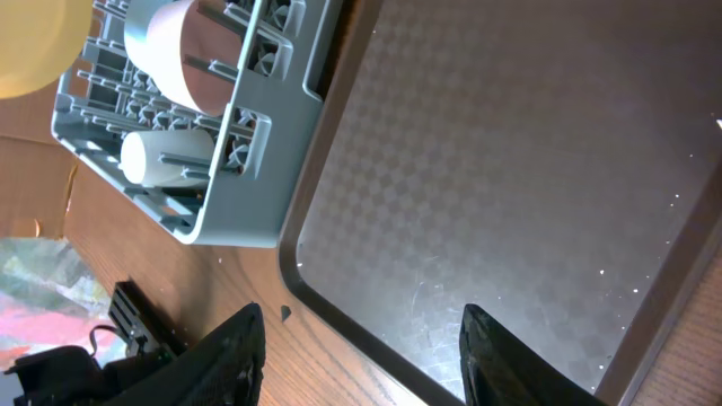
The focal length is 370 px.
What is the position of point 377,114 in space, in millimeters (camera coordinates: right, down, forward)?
(18, -79, 335)

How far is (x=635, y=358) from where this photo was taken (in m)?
0.213

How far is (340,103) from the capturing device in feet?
1.178

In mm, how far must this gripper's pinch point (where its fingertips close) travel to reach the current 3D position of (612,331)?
205

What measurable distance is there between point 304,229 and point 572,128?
0.253 meters

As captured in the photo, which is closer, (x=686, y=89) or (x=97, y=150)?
(x=686, y=89)

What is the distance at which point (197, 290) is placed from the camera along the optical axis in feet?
1.599

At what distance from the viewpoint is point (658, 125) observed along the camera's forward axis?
0.216m

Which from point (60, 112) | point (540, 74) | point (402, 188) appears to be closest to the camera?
point (540, 74)

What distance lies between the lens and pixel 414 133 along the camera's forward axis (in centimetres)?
31.1

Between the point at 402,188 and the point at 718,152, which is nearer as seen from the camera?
the point at 718,152

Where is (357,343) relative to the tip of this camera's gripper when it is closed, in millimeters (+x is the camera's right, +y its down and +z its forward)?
(0, 92, 231)

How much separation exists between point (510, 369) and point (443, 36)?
0.952 ft

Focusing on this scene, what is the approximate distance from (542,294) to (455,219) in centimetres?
8.0

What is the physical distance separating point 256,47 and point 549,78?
23.2 cm

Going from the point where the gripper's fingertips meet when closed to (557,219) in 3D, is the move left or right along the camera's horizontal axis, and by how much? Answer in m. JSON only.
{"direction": "right", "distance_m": 0.134}

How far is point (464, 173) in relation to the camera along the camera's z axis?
0.284 metres

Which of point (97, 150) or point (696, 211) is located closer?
point (696, 211)

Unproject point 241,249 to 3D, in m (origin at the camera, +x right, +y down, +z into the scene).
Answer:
(-0.139, 0.058, 0.439)

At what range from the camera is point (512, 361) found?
0.069 m

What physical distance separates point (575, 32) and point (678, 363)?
21.2 cm

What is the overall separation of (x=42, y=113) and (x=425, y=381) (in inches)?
34.51

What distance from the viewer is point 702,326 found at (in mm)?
199

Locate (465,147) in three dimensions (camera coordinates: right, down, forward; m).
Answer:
(0.084, -0.042, 0.285)

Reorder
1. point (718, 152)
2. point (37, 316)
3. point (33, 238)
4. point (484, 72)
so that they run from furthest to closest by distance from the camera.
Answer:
point (37, 316) > point (33, 238) > point (484, 72) > point (718, 152)

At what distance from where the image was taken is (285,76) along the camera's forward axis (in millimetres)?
333

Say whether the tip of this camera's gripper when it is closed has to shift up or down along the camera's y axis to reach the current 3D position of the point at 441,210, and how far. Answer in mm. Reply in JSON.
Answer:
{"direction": "up", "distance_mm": 28}
